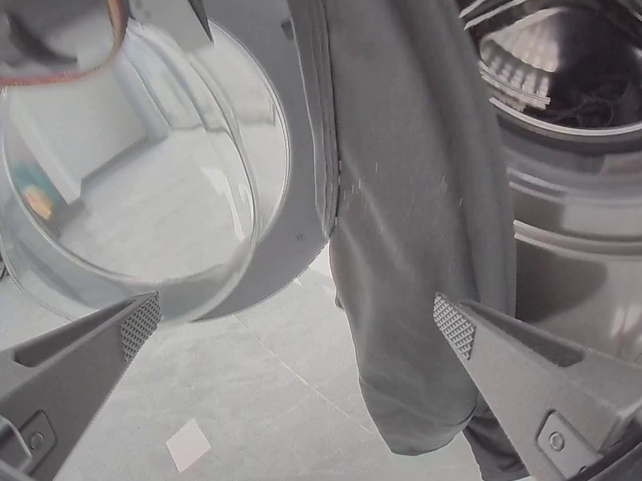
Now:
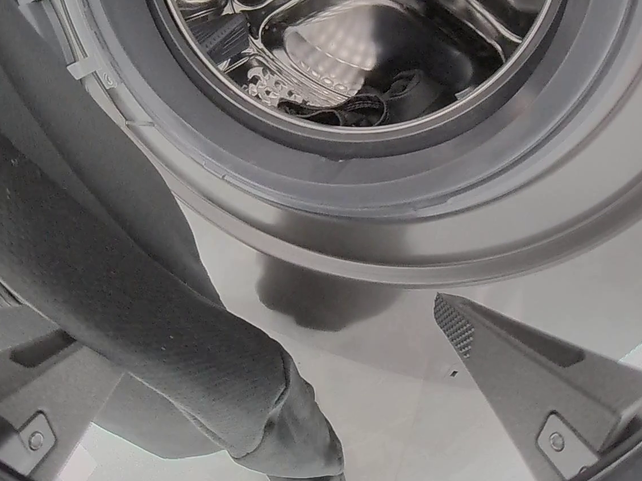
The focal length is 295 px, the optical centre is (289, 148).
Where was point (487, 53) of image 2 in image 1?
out of view
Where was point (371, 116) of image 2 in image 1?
[599, 118]
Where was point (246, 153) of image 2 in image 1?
[524, 154]
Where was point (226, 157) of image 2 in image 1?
[511, 158]
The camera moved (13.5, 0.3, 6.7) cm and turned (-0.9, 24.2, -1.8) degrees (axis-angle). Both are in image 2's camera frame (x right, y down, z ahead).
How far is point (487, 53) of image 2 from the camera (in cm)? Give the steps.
Match in image 1: out of view, so can't triangulate
Depth ~ 33.7 cm
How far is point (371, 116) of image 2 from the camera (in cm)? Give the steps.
Match in image 1: (599, 118)
Lens distortion: too large to triangulate
Depth ~ 26.7 cm
